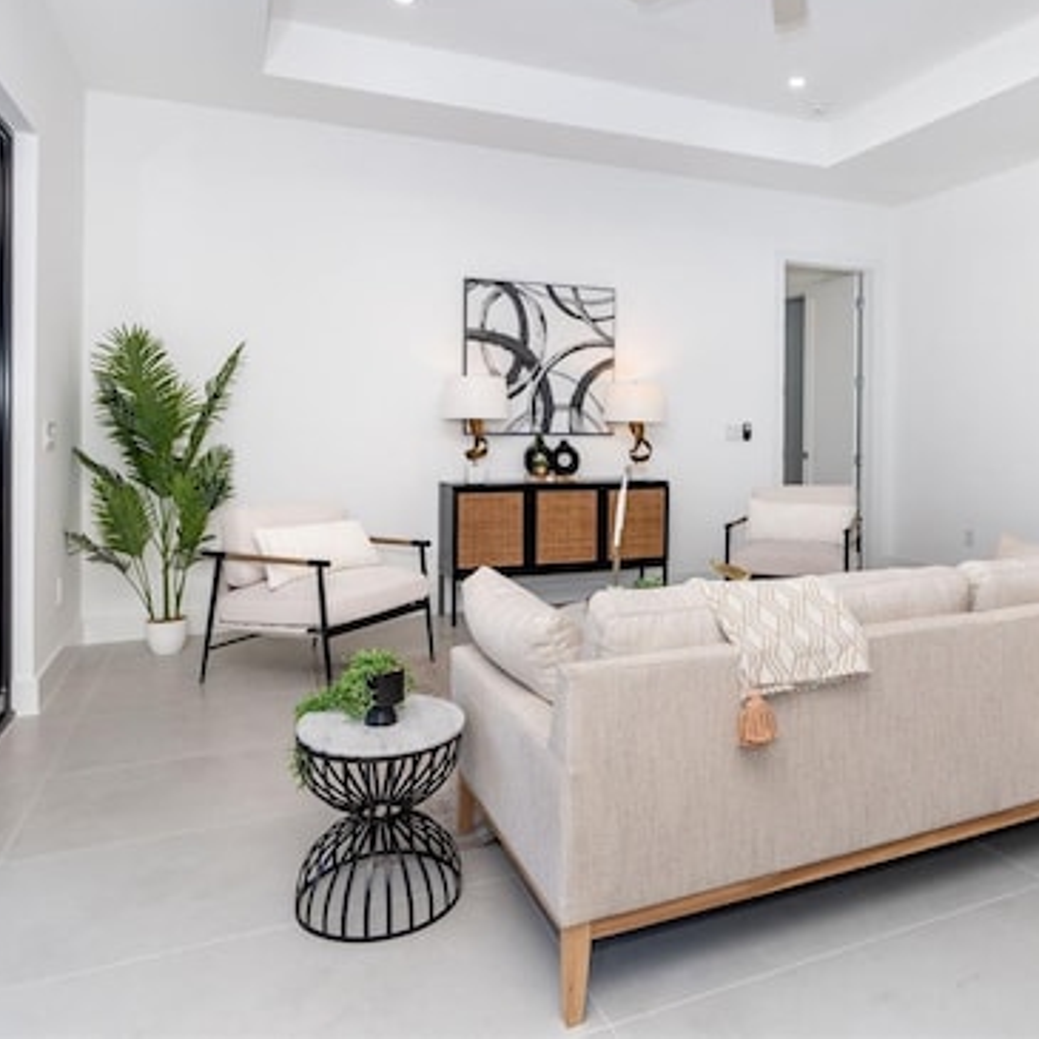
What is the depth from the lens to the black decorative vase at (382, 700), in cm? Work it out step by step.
Opposite edges: (388, 669), (384, 727)
Real size across the line of sight ≈ 14.5 cm
Apparent size = √((388 - 384)² + (727 - 669)²) = 58 px
Focal length ≈ 880 px
Depth = focal length × real size / apparent size = 880 × 14.5 / 58 = 220.0 cm
